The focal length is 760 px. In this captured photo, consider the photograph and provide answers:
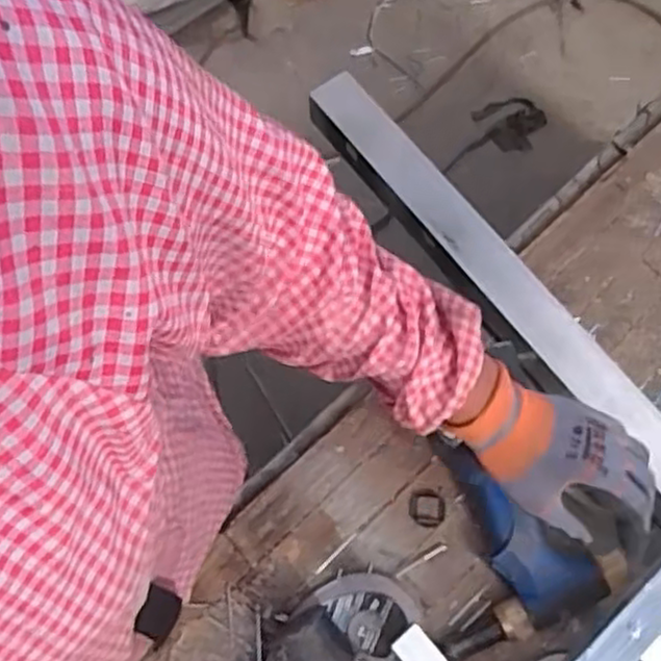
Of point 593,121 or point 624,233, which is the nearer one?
point 624,233

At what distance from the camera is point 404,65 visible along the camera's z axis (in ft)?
5.655

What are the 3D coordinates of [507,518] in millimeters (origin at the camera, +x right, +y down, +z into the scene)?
(152, 161, 659)

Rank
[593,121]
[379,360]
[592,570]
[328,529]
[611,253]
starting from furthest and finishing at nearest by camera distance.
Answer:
[593,121], [611,253], [328,529], [592,570], [379,360]

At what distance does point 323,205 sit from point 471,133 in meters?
1.328

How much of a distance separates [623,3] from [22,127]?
73.88 inches

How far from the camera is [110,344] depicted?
0.245 m

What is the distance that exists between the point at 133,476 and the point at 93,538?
3.0 centimetres

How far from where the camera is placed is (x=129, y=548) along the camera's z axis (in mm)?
338

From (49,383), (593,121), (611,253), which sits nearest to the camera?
(49,383)

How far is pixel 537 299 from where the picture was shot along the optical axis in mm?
719

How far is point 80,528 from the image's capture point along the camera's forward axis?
295 millimetres

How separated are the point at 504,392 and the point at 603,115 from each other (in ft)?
4.453

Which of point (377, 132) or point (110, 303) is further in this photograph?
point (377, 132)

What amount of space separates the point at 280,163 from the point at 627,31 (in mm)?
1660

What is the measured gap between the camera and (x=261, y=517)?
0.713 metres

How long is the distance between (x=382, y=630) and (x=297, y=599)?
0.079 meters

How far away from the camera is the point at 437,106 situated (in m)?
1.689

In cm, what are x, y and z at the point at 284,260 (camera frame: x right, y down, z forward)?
(-2.6, -4.0, 42.8)

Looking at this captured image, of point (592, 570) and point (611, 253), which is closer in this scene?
point (592, 570)

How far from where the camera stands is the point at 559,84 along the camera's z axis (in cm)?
170.1

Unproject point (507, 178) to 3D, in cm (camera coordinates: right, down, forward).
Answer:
(38.9, -33.5, 164.2)

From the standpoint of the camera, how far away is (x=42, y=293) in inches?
8.46
